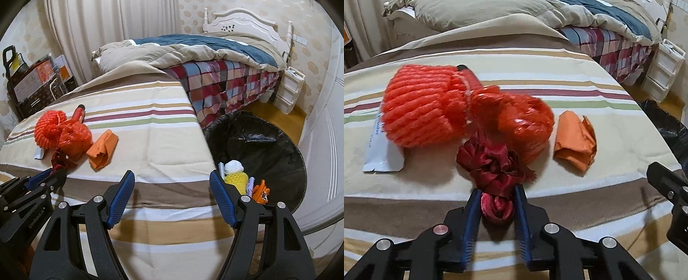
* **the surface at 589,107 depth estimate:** 7.9 inches.
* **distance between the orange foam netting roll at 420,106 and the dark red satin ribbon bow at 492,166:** 2.4 inches.
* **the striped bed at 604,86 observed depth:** 9.3 inches.
